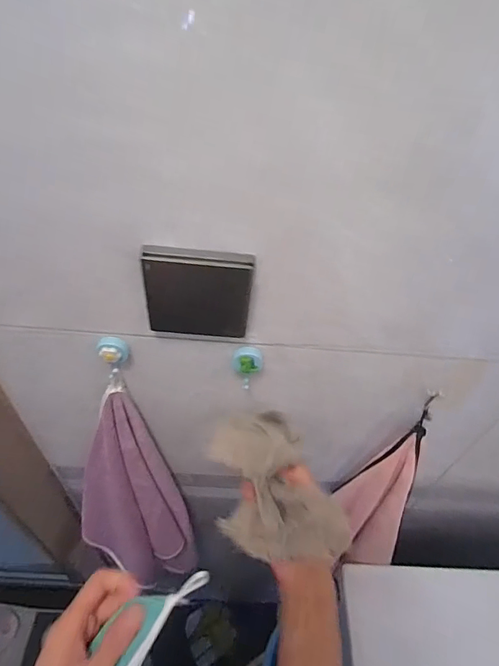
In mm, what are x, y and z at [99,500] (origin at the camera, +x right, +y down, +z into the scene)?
(-205, 229, 577)

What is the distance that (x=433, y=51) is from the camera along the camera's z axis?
22.3 cm

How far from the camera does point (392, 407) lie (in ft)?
1.650

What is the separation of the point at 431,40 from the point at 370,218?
107 millimetres

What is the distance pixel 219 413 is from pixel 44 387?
18.9 cm

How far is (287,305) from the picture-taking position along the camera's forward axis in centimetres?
36.0

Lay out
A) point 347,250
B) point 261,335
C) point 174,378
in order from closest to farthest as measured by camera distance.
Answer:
1. point 347,250
2. point 261,335
3. point 174,378

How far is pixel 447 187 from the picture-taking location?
0.282m

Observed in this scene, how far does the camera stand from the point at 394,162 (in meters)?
0.267

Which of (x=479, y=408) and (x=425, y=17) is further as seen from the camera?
(x=479, y=408)

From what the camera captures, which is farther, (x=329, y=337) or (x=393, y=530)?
(x=393, y=530)

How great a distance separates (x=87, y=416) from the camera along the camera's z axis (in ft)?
1.582

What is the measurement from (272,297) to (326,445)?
0.293m

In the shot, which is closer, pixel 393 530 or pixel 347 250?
pixel 347 250

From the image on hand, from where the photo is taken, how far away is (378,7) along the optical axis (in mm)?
212

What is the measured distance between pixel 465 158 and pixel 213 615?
1419 millimetres

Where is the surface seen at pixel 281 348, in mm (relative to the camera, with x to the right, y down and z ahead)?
(30, 14, 402)

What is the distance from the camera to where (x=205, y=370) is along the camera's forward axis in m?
0.427

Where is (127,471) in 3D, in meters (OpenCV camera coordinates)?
(-0.149, 0.169, 0.516)

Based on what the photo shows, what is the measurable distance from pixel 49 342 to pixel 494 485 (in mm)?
916

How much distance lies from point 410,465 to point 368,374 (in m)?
0.157

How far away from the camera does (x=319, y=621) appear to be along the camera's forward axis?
386mm

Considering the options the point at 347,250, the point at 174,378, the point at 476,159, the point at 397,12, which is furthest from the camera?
the point at 174,378
